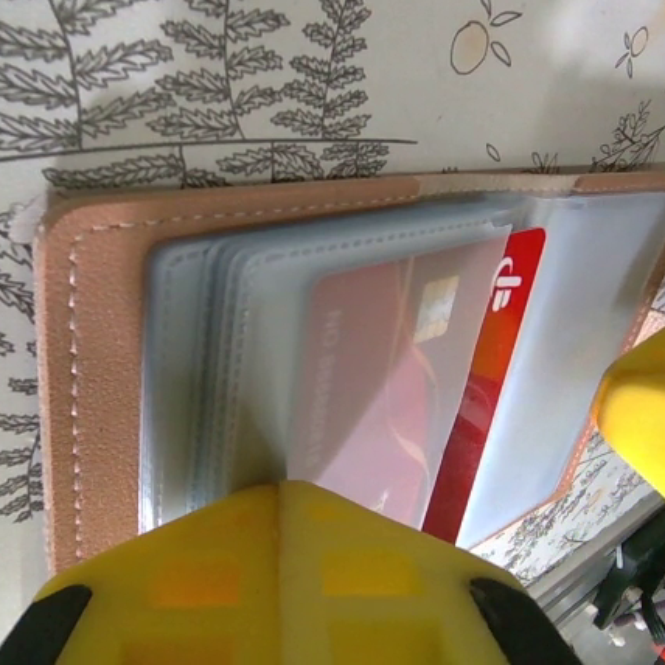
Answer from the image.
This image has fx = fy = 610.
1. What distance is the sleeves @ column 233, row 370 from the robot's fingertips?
around 0.029 m
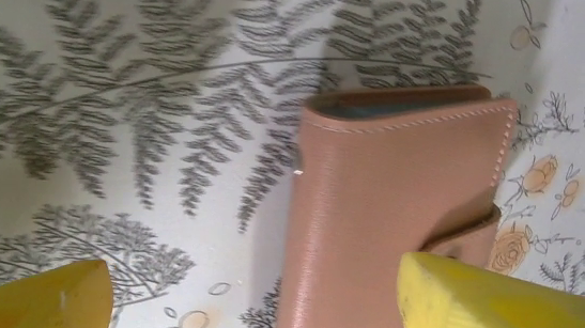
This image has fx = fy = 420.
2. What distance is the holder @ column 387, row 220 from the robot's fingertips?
around 0.045 m
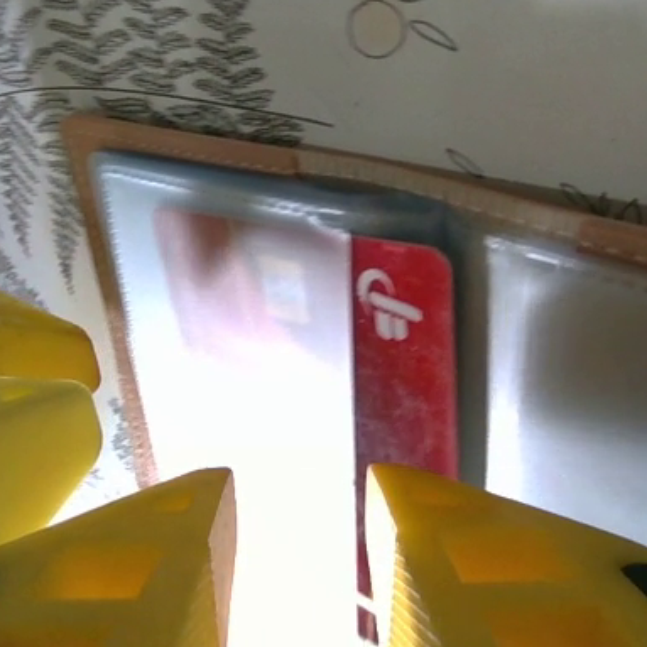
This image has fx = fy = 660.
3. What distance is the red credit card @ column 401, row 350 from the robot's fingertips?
around 0.025 m
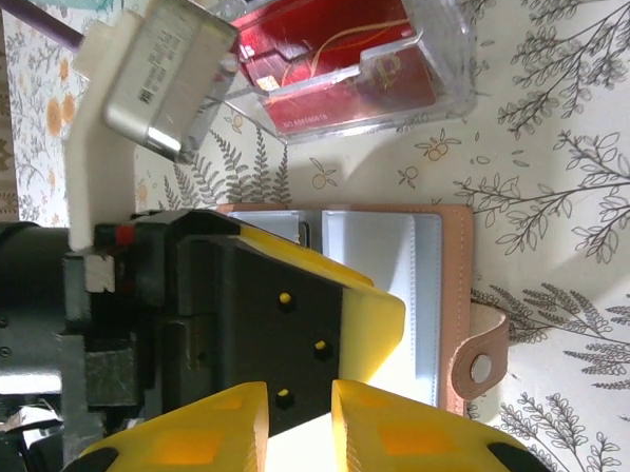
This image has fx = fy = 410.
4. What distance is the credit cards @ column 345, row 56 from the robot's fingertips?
around 0.134 m
